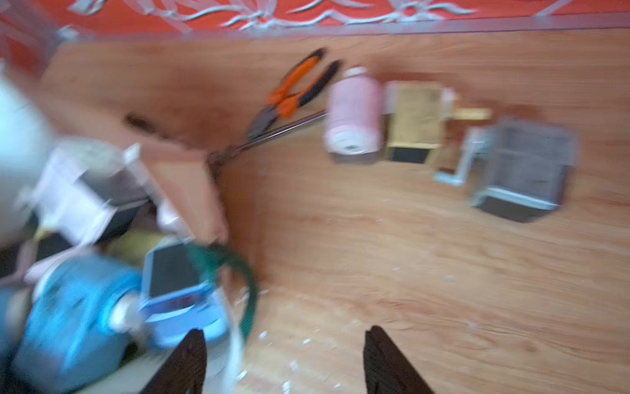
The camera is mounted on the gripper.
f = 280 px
- How far does pixel (128, 227) lie from the point of view of this shot? No need to be exact.
- 28 centimetres.
- Is pixel (269, 27) farther from the camera than pixel (585, 152)?
- Yes.
- Out of pixel (192, 278) and pixel (425, 1), which is closer in?
- Pixel (192, 278).
- please estimate depth for pixel (434, 28)
No need to be exact.
- 41 centimetres.
- Give me the range from the camera to pixel (619, 44). No need to be exact.
- 35 centimetres.
